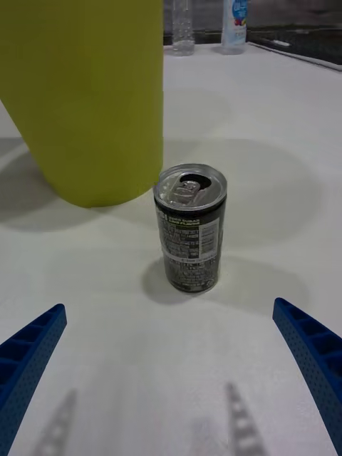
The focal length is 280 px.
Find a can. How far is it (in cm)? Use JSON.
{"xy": [190, 209], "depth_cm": 18.1}
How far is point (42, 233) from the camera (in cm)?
32.5
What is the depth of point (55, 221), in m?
0.34
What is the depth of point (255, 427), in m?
0.18
